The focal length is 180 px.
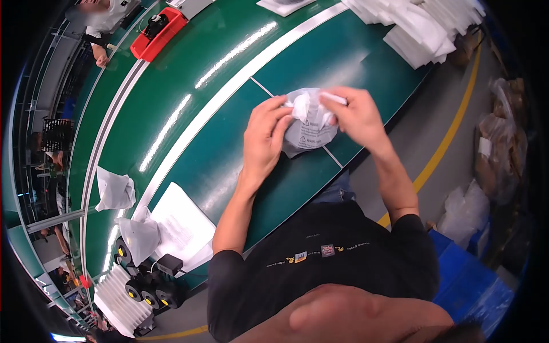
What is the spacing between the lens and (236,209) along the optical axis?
351 mm

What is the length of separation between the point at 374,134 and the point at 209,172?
41.9 cm

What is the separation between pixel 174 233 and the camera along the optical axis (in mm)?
517

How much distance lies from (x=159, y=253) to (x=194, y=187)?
1.129ft

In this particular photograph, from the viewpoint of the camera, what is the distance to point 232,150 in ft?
1.52

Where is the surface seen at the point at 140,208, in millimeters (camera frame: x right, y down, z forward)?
(-502, 124, 523)

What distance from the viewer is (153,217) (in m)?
0.53

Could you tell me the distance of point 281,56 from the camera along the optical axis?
41.7 cm

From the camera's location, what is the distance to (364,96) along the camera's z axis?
221mm

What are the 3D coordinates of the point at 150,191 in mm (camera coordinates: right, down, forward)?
(-434, 55, 515)

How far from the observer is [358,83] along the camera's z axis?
480 mm

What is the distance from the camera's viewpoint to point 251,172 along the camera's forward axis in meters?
0.32

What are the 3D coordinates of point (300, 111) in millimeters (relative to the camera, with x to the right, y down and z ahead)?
(49, -111, 282)

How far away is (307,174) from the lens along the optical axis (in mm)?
441

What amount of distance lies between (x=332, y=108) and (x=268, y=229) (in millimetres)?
341
